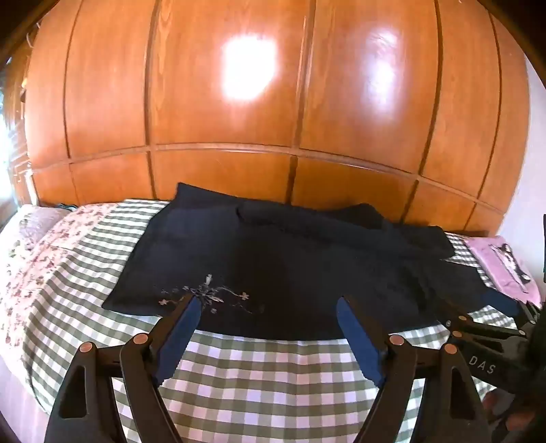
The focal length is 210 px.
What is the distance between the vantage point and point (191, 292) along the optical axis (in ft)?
0.99

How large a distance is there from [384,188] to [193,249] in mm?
530

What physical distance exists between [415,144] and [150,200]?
2.546ft

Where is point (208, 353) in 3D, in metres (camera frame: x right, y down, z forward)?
(-0.077, 0.145, 0.224)

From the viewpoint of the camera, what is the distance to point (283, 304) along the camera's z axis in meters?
0.30

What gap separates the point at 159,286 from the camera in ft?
0.99

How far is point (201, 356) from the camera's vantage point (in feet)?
0.72

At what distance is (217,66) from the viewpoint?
0.36 meters

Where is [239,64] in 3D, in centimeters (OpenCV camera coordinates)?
(-7.1, -39.8, 36.3)

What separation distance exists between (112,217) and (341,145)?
62.7 centimetres

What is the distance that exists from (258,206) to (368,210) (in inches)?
10.12

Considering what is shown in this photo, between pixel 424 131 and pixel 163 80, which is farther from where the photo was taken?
pixel 424 131

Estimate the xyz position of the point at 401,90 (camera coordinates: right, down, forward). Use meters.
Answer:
(0.344, -0.382, 0.368)

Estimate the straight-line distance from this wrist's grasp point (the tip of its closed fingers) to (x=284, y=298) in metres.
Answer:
0.19

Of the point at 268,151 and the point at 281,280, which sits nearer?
the point at 281,280

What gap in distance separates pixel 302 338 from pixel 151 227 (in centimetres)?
39.0

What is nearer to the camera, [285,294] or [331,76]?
[285,294]

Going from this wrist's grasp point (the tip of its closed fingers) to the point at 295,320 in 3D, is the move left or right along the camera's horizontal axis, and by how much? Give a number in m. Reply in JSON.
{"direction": "right", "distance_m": 0.036}

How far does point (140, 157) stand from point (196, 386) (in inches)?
22.56

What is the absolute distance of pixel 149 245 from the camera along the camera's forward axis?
37.9cm

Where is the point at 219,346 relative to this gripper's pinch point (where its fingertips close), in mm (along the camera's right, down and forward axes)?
(-64, 104, 105)

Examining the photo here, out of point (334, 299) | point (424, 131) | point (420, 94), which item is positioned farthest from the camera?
point (424, 131)

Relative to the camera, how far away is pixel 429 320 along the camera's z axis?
0.26 meters

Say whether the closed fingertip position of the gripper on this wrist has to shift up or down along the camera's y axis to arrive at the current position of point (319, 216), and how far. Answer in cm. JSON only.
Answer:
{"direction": "up", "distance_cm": 7.2}

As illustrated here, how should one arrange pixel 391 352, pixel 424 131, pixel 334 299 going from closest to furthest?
pixel 391 352
pixel 334 299
pixel 424 131

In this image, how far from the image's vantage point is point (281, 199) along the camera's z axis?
1.858ft

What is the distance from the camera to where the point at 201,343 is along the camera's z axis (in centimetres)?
23.4
